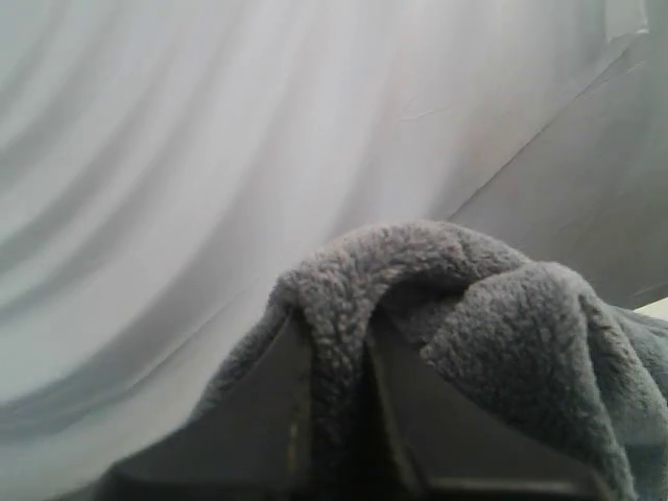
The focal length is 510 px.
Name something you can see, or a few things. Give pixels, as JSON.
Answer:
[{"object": "towel", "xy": [343, 313]}]

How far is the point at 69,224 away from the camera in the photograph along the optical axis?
41.94 inches

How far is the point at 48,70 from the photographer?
3.041ft

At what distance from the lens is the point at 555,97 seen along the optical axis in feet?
3.278

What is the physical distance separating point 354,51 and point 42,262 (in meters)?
0.770

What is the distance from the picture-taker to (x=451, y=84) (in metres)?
0.981

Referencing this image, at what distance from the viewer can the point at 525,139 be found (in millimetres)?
1031

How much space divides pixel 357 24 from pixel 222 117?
304 millimetres

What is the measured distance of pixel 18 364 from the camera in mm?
1133

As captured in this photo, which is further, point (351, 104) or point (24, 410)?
point (24, 410)

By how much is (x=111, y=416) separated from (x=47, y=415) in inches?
5.49

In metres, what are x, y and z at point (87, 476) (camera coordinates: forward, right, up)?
(1.312, -0.620, -0.630)

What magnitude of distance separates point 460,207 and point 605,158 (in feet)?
0.984

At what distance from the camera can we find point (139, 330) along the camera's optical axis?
112.5cm

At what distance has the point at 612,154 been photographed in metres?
1.046

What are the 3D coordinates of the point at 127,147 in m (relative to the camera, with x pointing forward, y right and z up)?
(1.015, -0.402, 0.156)
